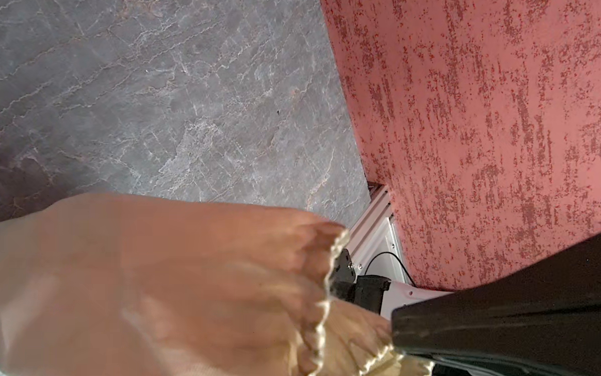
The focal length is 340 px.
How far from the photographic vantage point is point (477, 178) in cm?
66.8

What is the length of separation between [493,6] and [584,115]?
8.23 inches

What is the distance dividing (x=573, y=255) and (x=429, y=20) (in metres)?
0.598

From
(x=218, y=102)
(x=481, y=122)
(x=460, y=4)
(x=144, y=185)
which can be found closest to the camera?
(x=144, y=185)

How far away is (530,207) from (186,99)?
620 mm

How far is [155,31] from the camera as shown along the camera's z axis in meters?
0.380

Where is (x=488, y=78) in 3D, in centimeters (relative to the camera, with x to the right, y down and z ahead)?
(31.1, -16.6, 59.2)

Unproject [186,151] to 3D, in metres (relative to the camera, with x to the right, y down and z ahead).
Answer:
(-0.133, -0.037, 0.398)

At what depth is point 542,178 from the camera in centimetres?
60.6

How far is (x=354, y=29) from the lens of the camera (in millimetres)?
681

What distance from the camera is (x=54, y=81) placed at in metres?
0.302

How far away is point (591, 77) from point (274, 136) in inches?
18.39

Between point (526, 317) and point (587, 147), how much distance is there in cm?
61.2

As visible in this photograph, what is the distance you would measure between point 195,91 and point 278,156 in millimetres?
153

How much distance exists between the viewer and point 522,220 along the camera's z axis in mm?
652

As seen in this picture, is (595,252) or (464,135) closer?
(595,252)

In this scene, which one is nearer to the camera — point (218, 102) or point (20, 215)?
point (20, 215)

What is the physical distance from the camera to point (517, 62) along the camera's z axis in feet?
1.845

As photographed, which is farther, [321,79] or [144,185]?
[321,79]

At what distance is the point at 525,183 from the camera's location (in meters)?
0.625

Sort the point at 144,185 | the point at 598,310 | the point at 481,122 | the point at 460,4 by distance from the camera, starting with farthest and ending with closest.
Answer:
the point at 481,122
the point at 460,4
the point at 144,185
the point at 598,310

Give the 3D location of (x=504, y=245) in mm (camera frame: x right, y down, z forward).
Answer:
(417, 114, 693)

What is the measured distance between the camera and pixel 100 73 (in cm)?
33.3
